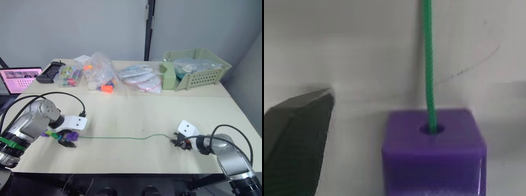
The Euclidean distance from the purple block located at (x=434, y=169) to point (x=421, y=95) measures 28 mm.
The purple block located at (x=434, y=169) sits 83 mm from the camera.
Straight-line distance, point (x=525, y=141) to point (x=418, y=153): 46 mm.
